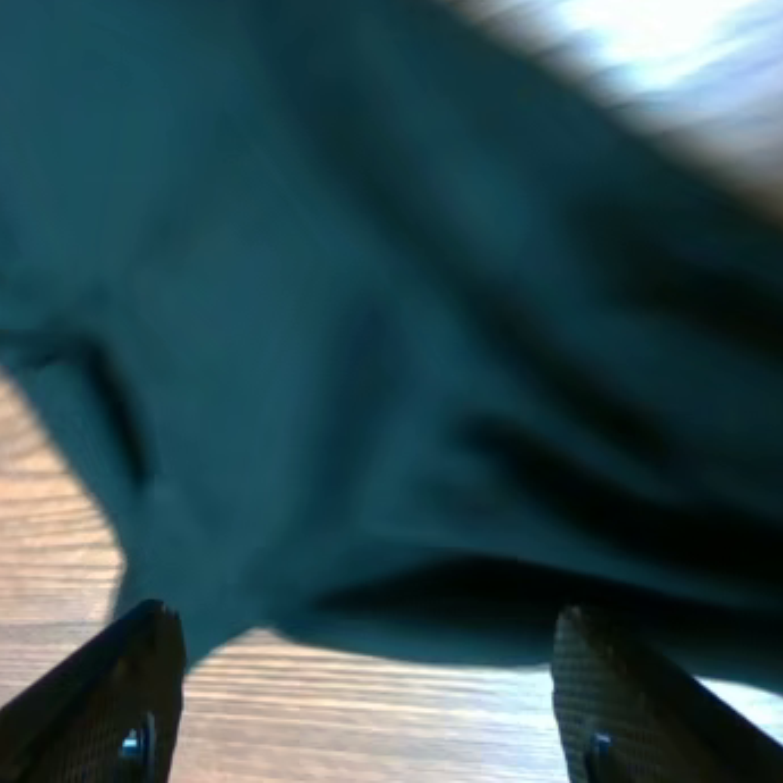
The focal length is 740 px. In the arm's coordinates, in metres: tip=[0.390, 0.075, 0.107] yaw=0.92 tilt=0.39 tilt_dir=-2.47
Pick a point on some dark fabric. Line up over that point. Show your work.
Dark fabric: pixel (455, 384)
Going straight down, the gripper lands at: (524, 380)
Offset right in the picture: about -0.018 m
Offset up in the picture: about -0.004 m
Picture right, in the arm's axes = (cos(yaw), sin(yaw)) = (cos(0.92), sin(0.92)) = (0.606, 0.796)
Picture up, in the arm's axes = (-sin(yaw), cos(yaw)) = (-0.796, 0.606)
Move = offset right * picture right + offset up * picture up = -0.018 * (0.606, 0.796) + (-0.004) * (-0.796, 0.606) = (-0.008, -0.017) m
Goal = tip + move = (0.390, 0.075) + (-0.008, -0.017) = (0.382, 0.058) m
Distance to move = sqrt((-0.008)^2 + (-0.017)^2) = 0.019 m
Lined up already (within 0.02 m)? 0.019 < 0.02, so yes
